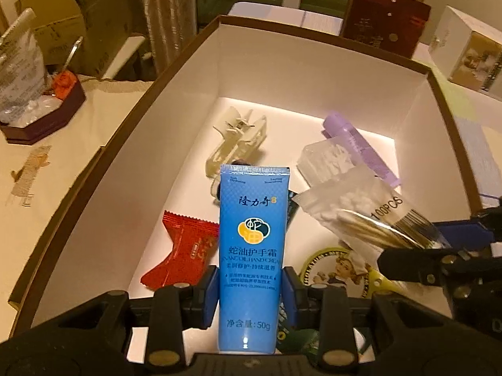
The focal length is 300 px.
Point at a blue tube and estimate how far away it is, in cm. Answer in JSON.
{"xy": [253, 222], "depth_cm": 14.8}
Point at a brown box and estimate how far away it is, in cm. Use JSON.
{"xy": [99, 16], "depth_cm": 77.4}
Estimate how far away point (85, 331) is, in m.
0.063
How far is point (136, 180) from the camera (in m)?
0.196
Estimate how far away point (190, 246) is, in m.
0.217
